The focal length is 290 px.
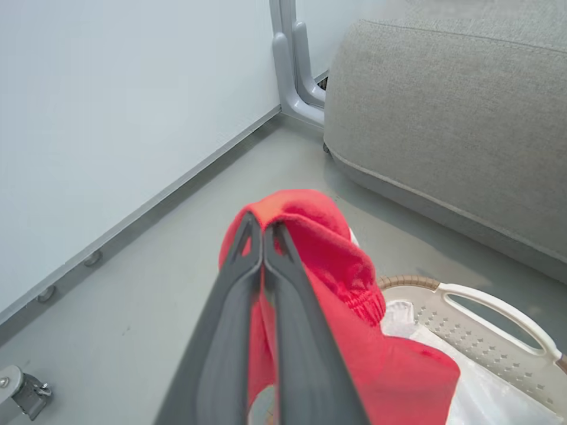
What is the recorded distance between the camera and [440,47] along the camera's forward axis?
32.3 centimetres

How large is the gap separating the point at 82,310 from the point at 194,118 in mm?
405

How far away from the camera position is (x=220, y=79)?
1.751ft

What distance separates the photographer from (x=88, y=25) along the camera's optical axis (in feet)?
1.10

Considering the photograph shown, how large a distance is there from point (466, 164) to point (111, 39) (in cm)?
48.8

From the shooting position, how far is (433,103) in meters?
0.34

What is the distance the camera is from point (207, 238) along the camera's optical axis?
1.832 feet

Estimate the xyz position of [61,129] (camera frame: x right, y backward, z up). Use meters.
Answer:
(-0.308, -0.367, 0.116)

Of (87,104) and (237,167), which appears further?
(237,167)

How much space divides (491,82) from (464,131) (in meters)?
0.06

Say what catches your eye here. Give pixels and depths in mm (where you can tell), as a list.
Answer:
- walls (23, 117): 326 mm
- grey rail (159, 200)

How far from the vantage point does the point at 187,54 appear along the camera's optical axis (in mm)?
460

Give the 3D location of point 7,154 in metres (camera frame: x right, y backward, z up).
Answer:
(-0.355, -0.329, 0.075)

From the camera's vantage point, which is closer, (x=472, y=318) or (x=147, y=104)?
(x=472, y=318)

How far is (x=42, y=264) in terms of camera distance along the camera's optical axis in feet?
1.41

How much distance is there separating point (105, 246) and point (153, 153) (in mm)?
237

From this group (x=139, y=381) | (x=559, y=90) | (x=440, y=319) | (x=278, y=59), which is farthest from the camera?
(x=278, y=59)

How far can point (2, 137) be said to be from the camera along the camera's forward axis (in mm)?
317
